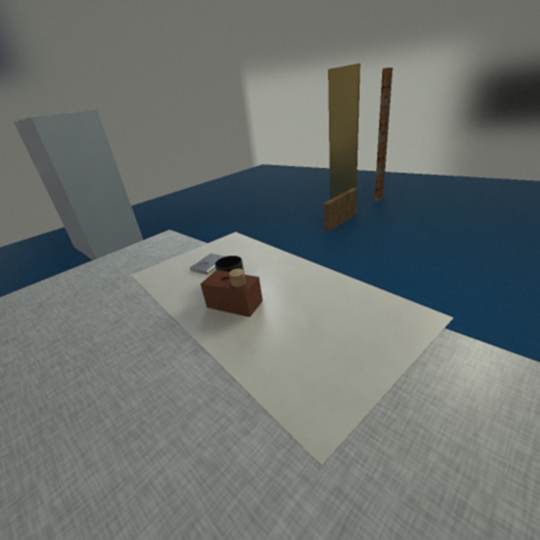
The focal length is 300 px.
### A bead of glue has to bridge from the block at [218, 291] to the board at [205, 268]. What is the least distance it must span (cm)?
10 cm

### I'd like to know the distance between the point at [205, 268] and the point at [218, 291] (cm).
18 cm

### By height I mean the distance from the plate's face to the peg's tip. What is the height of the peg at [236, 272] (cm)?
2 cm

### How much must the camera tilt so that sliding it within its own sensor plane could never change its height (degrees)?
60 deg

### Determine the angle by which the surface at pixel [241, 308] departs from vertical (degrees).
0 deg

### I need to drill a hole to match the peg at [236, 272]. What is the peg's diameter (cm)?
3 cm

